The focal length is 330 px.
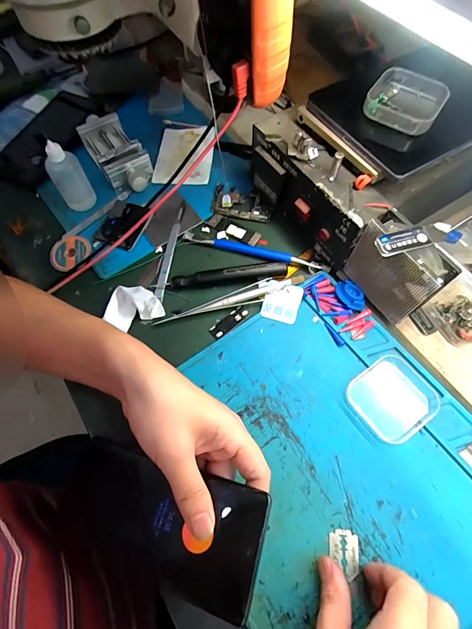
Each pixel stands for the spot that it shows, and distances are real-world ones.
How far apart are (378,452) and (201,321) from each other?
0.202 metres

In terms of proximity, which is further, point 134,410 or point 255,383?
point 255,383

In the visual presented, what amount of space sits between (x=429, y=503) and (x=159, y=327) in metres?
0.284

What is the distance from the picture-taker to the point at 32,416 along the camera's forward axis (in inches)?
40.84

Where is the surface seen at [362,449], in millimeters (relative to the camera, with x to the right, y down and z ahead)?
(110, 118, 290)

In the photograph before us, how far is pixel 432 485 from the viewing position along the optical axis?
0.909 feet

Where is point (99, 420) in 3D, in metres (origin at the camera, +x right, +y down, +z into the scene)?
(-0.122, 0.095, 0.299)

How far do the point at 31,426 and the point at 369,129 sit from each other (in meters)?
1.167

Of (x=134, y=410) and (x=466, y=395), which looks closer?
(x=134, y=410)

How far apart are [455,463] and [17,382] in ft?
3.749

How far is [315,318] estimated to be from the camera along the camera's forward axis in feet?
1.124

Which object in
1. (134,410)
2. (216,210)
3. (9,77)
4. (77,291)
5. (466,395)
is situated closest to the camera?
(134,410)

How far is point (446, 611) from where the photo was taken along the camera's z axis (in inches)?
8.16

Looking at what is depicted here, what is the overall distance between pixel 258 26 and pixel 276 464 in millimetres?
326

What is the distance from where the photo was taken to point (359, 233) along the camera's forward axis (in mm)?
304

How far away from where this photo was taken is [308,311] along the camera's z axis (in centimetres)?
34.5

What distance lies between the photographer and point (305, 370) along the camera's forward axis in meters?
0.320

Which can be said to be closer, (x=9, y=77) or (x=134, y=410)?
(x=134, y=410)

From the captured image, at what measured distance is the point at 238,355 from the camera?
327 mm

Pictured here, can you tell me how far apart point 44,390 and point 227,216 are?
962 mm

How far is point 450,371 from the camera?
32.4 cm

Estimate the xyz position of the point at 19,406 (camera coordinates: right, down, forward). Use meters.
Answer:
(-0.668, 0.283, 1.032)

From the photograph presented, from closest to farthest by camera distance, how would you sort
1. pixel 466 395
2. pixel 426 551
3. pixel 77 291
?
pixel 426 551
pixel 466 395
pixel 77 291
